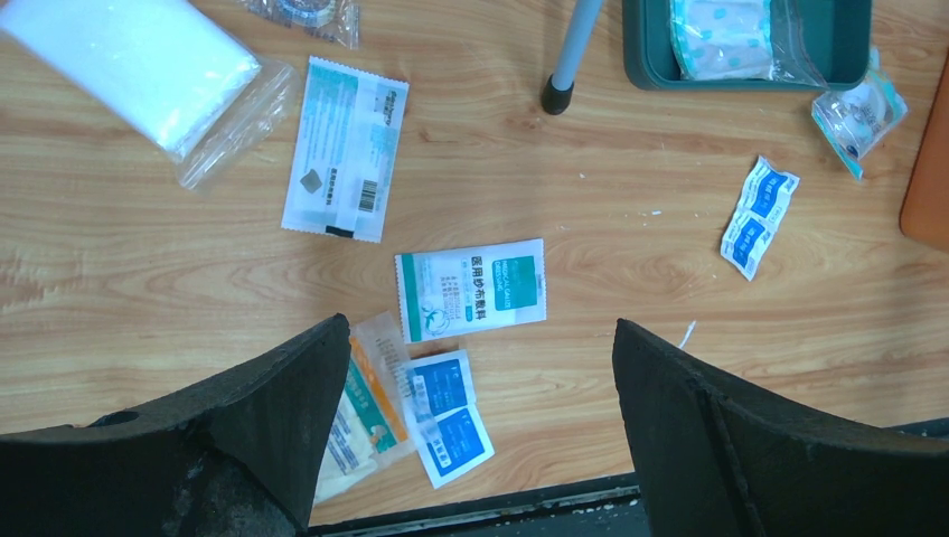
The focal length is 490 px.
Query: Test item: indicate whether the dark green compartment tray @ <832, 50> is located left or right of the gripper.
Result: Looks like right.
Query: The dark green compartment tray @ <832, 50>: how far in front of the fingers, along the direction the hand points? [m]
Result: Something like 0.317 m.
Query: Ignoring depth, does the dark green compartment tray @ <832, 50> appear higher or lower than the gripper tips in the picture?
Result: The dark green compartment tray @ <832, 50> is higher in the picture.
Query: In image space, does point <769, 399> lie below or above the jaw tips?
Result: Point <769, 399> appears below the jaw tips in the image.
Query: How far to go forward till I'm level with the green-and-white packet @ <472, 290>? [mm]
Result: Around 119 mm forward.
